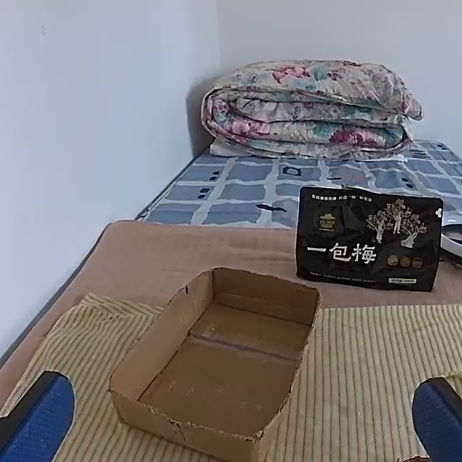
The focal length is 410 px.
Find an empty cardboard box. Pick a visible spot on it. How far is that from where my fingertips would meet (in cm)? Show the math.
Where the fingertips would meet: pixel (238, 368), depth ~ 13.1 cm
Empty cardboard box: pixel (218, 361), depth ~ 49.9 cm
Forward = object depth - fingertip depth = 49.9 - 13.1 = 36.8 cm
Right of the fingertips ~ -2.5 cm
Down from the fingertips ~ 8.9 cm
Distance = sqrt(forward**2 + right**2 + down**2) = sqrt(36.8**2 + (-2.5)**2 + 8.9**2) = 37.9 cm
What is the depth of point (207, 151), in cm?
147.9
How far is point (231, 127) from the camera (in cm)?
131.8
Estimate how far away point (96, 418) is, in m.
0.42
